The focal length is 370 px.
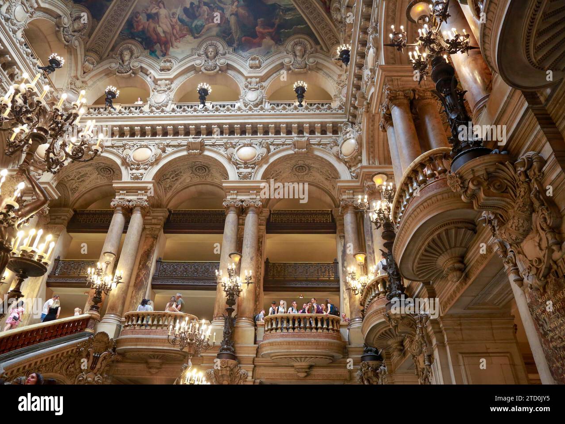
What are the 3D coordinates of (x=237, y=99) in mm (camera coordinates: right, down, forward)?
(-2348, -5862, 19260)

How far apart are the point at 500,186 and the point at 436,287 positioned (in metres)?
3.21

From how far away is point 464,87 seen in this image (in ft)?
16.6

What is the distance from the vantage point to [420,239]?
512 centimetres

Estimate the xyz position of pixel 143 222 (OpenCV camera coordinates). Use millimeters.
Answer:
(-5455, 426, 14547)

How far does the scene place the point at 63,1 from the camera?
52.5 ft

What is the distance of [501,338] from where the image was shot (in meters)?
6.15

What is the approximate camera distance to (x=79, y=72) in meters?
16.9

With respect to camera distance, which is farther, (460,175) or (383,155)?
(383,155)

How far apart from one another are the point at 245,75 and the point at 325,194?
673 centimetres

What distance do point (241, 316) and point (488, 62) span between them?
9568 millimetres

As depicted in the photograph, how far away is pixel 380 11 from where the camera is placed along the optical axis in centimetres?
909

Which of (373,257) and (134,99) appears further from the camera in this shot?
(134,99)

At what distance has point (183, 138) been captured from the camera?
49.9 ft

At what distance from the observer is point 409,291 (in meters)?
7.42

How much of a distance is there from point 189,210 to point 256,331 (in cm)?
745

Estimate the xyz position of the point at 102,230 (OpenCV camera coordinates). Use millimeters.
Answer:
(-7596, 796, 15673)

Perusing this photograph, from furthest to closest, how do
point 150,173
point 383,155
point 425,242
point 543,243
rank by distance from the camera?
point 150,173, point 383,155, point 425,242, point 543,243

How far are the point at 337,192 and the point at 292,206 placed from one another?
4178 mm

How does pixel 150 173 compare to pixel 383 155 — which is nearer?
pixel 383 155

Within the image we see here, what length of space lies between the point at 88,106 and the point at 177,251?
24.7ft

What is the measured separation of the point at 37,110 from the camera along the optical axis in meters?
5.57
